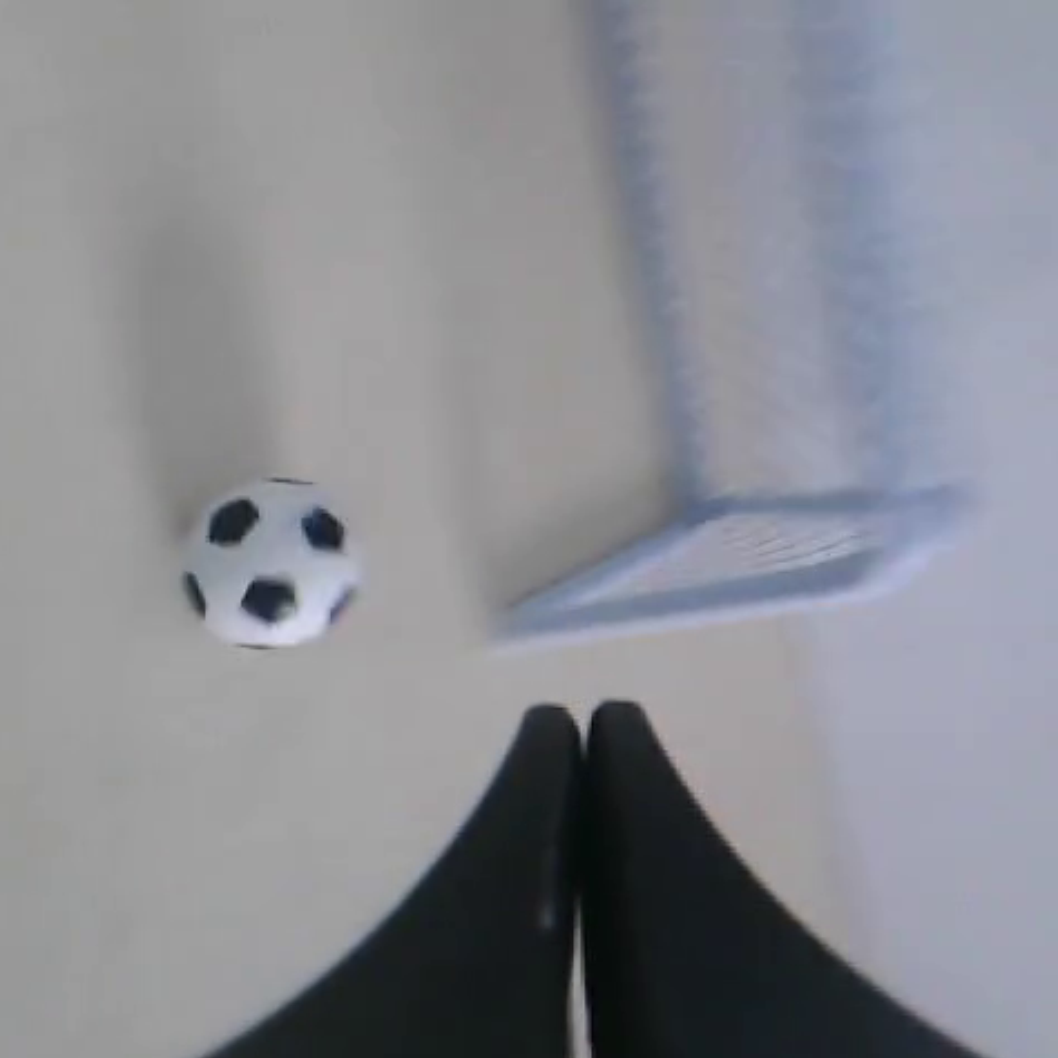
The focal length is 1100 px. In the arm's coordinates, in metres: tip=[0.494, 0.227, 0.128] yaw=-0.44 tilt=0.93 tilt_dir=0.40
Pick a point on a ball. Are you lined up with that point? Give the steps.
Ball: at (268, 565)
Spot straight below the gripper: (106, 792)
Offset right in the image ≈ 0.025 m
Offset up in the image ≈ 0.048 m
Image right, in the arm's axes = (cos(yaw), sin(yaw)) = (cos(-0.44), sin(-0.44)) = (0.905, -0.426)
Image up, in the arm's axes = (-sin(yaw), cos(yaw)) = (0.426, 0.905)
Move = offset right × image right + offset up × image up = 0.025 × (0.905, -0.426) + 0.048 × (0.426, 0.905) = (0.043, 0.033) m
Target = tip + move = (0.494, 0.227) + (0.043, 0.033) = (0.537, 0.260) m
Length of the move = √(0.043² + 0.033²) = 0.054 m
Lined up (within 0.02 m)? 0.054 ≥ 0.02, so no
